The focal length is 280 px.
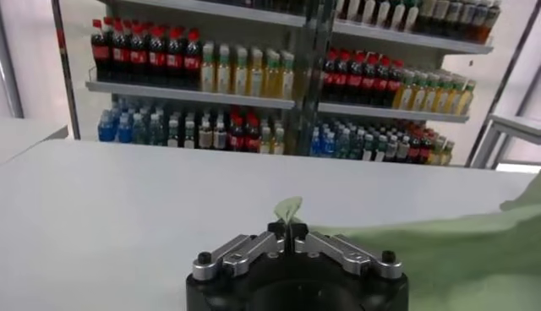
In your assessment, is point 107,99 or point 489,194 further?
point 107,99

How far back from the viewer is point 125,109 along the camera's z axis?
1.362m

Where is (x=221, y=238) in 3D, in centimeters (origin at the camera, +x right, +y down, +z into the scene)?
(-5.7, 9.2, 31.0)

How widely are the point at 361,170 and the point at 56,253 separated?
46.0 centimetres

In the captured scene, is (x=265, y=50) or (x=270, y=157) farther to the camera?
(x=265, y=50)

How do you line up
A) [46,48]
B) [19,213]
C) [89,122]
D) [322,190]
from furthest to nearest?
1. [46,48]
2. [89,122]
3. [322,190]
4. [19,213]

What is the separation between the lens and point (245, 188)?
0.413 m

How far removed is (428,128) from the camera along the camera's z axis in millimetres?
1654

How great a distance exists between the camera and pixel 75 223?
29.8cm

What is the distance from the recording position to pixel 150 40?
3.728 ft

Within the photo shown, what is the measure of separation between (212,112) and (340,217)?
47.15 inches

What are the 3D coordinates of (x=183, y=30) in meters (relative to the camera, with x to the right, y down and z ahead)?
(-0.437, -0.627, 1.368)

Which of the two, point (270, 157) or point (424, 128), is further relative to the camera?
point (424, 128)

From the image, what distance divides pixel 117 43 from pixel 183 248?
1121 millimetres

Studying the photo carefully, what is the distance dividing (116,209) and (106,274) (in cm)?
9.9

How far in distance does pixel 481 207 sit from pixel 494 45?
1.398 meters

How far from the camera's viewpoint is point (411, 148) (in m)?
1.518

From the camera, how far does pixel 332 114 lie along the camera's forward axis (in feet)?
5.352

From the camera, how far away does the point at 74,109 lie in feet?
3.597

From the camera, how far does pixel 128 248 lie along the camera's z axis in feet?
0.910

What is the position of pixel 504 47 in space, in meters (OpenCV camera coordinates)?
(1.176, -0.551, 1.392)

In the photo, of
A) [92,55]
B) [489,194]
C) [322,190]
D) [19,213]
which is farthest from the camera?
[92,55]

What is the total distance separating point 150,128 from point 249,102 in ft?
1.520
